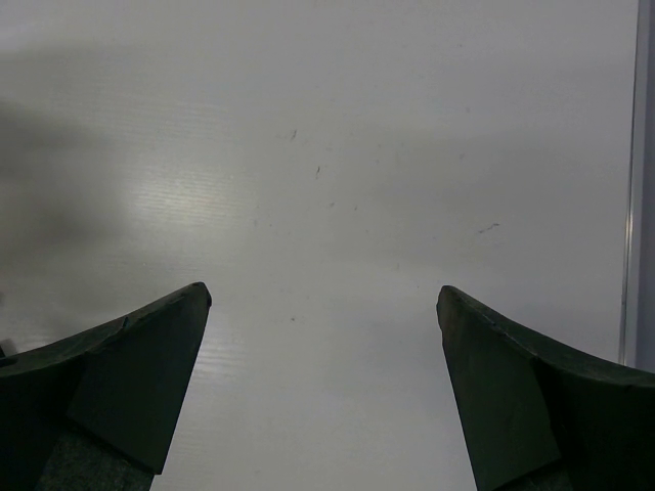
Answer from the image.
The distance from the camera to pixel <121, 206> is 0.327 metres.
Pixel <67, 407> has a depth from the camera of 0.074 metres.
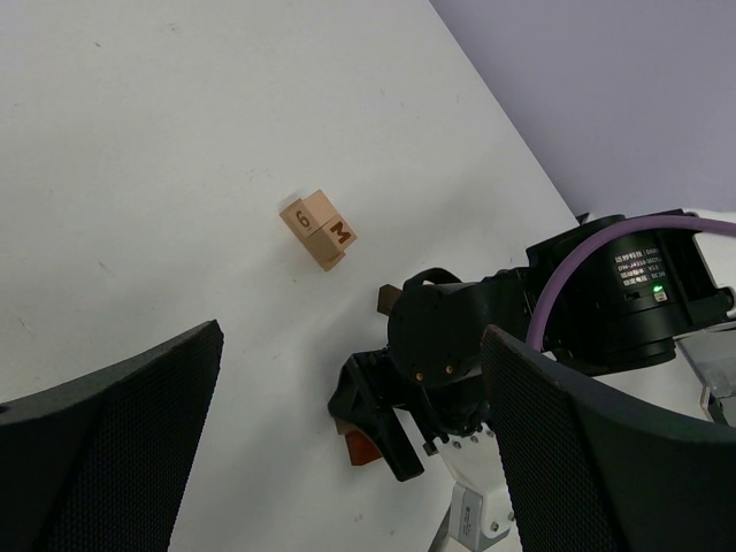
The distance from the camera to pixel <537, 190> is 0.804 metres.
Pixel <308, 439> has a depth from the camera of 0.392 metres.
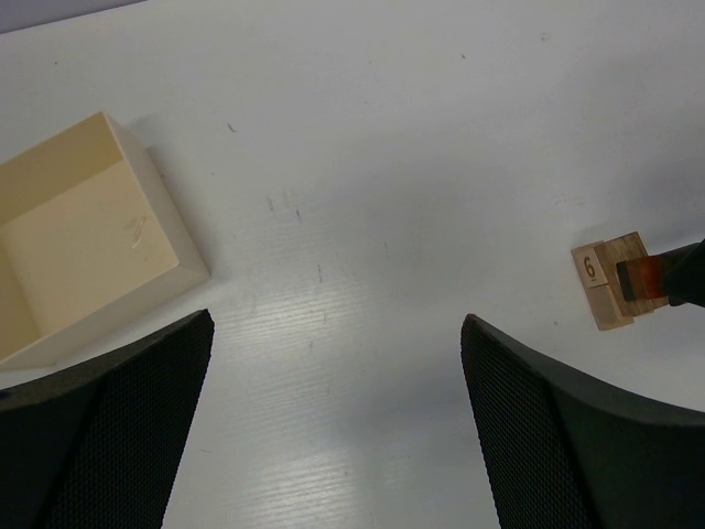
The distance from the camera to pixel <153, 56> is 0.433 metres.
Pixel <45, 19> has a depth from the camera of 0.441 metres.
